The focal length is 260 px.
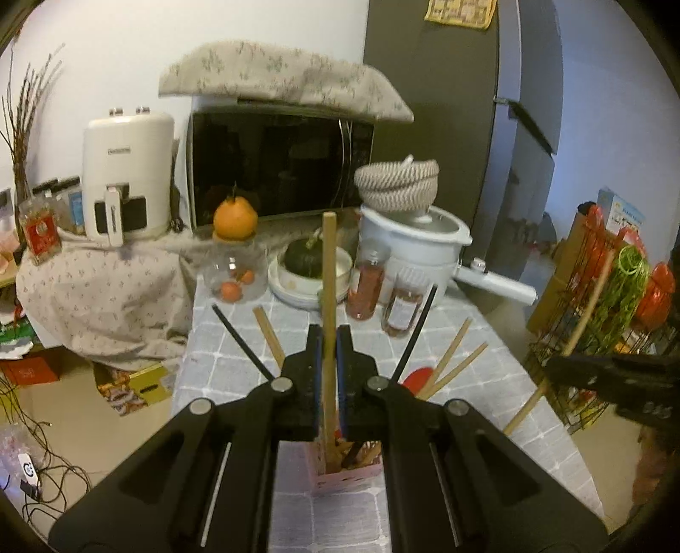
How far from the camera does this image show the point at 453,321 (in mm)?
503

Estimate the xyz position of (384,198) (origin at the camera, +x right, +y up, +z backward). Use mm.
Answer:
(103, 127, -463)

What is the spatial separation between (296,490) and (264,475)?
26.1 centimetres

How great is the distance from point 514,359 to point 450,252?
0.852ft

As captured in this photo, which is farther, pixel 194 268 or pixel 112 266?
pixel 194 268

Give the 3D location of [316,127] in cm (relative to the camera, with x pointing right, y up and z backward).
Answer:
(-2.8, 31.1, -52.1)

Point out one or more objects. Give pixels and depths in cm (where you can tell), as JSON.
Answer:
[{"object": "wooden chopstick", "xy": [328, 272]}, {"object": "pink utensil holder", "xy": [340, 477], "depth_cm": 16.4}]

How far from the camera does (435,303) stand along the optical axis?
539 mm

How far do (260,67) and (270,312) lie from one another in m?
0.474

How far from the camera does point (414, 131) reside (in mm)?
706

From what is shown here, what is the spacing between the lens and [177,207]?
1.788ft

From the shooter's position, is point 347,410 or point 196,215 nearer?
point 347,410

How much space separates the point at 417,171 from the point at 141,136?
545 mm

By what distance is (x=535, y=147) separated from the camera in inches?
22.57

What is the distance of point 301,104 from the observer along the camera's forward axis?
47.4cm

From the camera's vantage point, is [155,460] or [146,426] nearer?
[155,460]

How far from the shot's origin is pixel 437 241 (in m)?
0.420

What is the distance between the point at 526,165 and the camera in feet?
1.851
